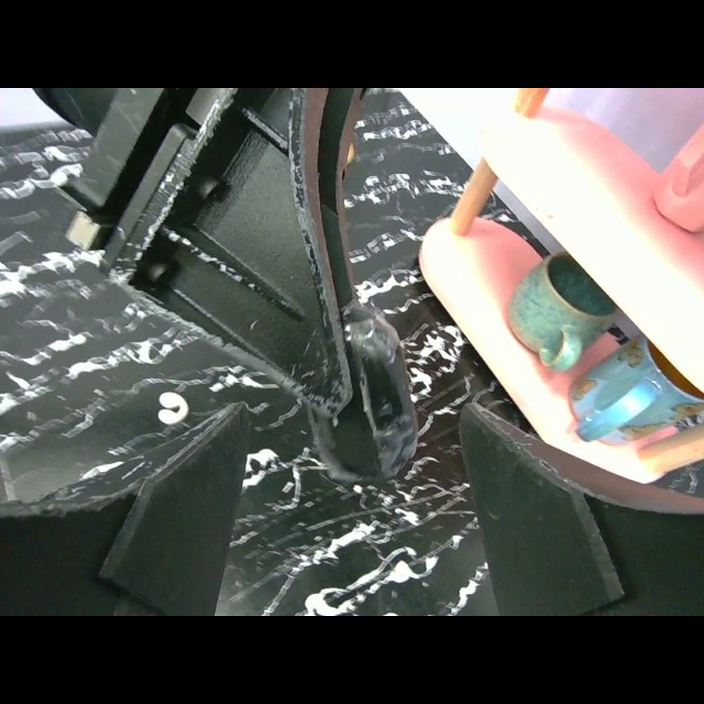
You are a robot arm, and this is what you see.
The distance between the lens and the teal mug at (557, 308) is 43.4 centimetres.
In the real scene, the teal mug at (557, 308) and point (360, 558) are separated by 30.6 centimetres, point to point.
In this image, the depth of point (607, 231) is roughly 36.7 centimetres.
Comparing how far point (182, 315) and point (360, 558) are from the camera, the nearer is point (182, 315).
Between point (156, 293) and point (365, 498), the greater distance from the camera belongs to point (365, 498).
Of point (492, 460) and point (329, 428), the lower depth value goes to point (492, 460).
